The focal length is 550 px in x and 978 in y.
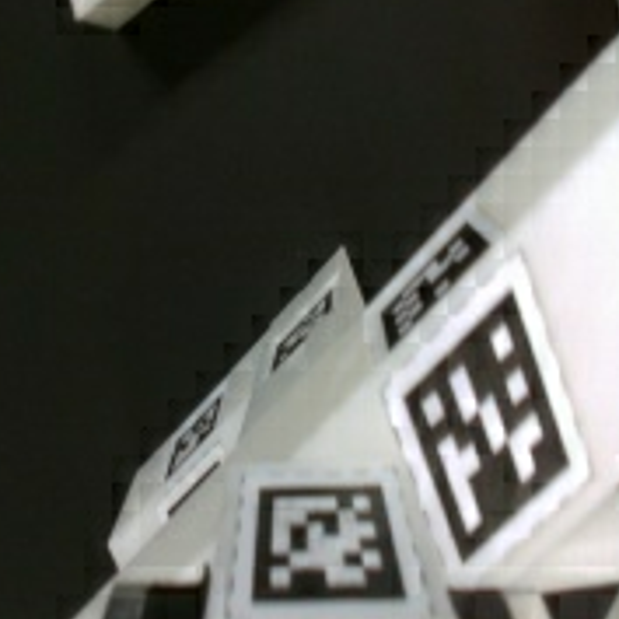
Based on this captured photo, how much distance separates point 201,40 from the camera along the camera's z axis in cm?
18.8

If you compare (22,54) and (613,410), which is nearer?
(613,410)

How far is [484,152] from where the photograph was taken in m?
0.189

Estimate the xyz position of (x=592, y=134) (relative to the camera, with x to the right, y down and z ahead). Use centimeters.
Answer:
(4.6, -1.6, 9.3)

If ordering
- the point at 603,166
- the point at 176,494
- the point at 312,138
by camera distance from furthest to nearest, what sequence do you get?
1. the point at 312,138
2. the point at 176,494
3. the point at 603,166

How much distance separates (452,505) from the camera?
95 mm

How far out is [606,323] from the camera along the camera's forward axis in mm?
93

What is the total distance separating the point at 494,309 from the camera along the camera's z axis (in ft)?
0.300

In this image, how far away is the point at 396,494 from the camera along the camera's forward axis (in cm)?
8.0

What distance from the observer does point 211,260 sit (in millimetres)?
197

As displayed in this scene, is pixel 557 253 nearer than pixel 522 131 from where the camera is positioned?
Yes

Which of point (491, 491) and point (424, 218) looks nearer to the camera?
point (491, 491)

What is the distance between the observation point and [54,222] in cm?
19.8

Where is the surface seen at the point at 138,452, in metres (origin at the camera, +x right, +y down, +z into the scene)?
(-0.065, 0.031, 0.207)

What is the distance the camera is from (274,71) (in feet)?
0.619

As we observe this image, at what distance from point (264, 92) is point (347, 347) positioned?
9.3cm

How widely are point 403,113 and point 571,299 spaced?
10.3cm

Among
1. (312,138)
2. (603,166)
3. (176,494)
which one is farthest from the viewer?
(312,138)

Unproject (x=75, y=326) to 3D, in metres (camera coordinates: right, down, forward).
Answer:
(-0.087, 0.004, 0.203)

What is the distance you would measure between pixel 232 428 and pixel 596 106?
106 mm

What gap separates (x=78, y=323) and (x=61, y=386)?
0.053 feet

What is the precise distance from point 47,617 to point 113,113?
11.7cm

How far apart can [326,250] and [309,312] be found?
30 mm
